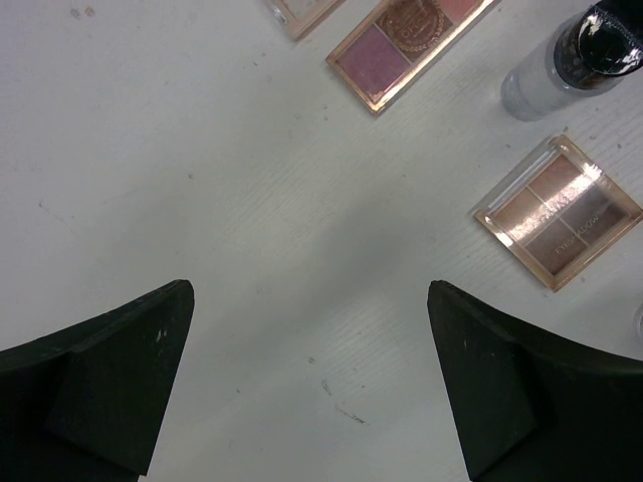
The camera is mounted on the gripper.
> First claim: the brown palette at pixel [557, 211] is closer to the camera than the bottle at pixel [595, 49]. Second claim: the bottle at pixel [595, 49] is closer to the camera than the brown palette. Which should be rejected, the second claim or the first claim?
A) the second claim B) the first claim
B) the first claim
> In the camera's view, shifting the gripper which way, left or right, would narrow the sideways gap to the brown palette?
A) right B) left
A) right
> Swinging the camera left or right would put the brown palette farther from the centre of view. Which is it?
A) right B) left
B) left
